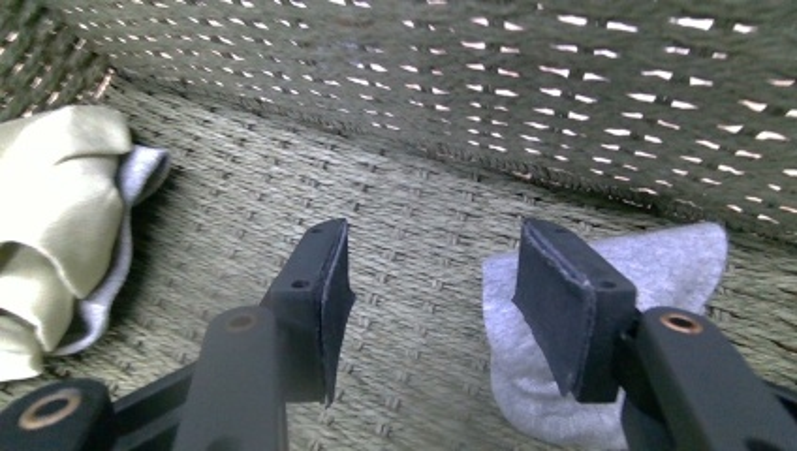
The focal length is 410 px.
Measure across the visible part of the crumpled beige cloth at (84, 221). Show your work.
Actual size: about 11.7 cm
Edges: (84, 106), (84, 348)
Size in pixels = 348 - 106 = 242 px
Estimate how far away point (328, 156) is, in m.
0.208
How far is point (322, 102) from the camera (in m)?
0.200
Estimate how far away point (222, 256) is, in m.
0.199
